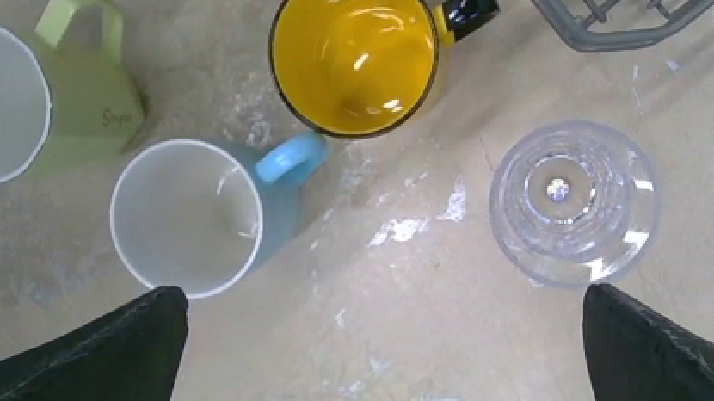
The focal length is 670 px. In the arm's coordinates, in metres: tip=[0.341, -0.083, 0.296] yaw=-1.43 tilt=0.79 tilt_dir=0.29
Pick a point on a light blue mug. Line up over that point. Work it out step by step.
Light blue mug: pixel (202, 209)
Spot straight below the gripper: (465, 203)
Gap right in the picture ≈ -0.174 m
Gap up in the picture ≈ -0.006 m
Picture right, in the arm's axes = (cos(yaw), sin(yaw)) = (cos(-1.43), sin(-1.43)) = (0.140, -0.990)
Picture up, in the arm's axes = (-sin(yaw), cos(yaw)) = (0.990, 0.140)
Move = gap right · picture right + gap up · picture up = -0.174 · (0.140, -0.990) + (-0.006) · (0.990, 0.140) = (-0.030, 0.171) m
Goal = tip + move = (0.341, -0.083) + (-0.030, 0.171) = (0.311, 0.088) m
Length of the move = √((-0.030)² + 0.171²) = 0.174 m
Already lined up (within 0.02 m)? 0.174 ≥ 0.02, so no
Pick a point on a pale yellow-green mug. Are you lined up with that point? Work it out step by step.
Pale yellow-green mug: pixel (4, 105)
Spot straight below the gripper: (465, 203)
Gap right in the picture ≈ -0.258 m
Gap up in the picture ≈ 0.058 m
Picture right, in the arm's axes = (cos(yaw), sin(yaw)) = (cos(-1.43), sin(-1.43)) = (0.140, -0.990)
Picture up, in the arm's axes = (-sin(yaw), cos(yaw)) = (0.990, 0.140)
Move = gap right · picture right + gap up · picture up = -0.258 · (0.140, -0.990) + 0.058 · (0.990, 0.140) = (0.021, 0.264) m
Goal = tip + move = (0.341, -0.083) + (0.021, 0.264) = (0.362, 0.181) m
Length of the move = √(0.021² + 0.264²) = 0.265 m
Lined up (within 0.02 m)? 0.265 ≥ 0.02, so no
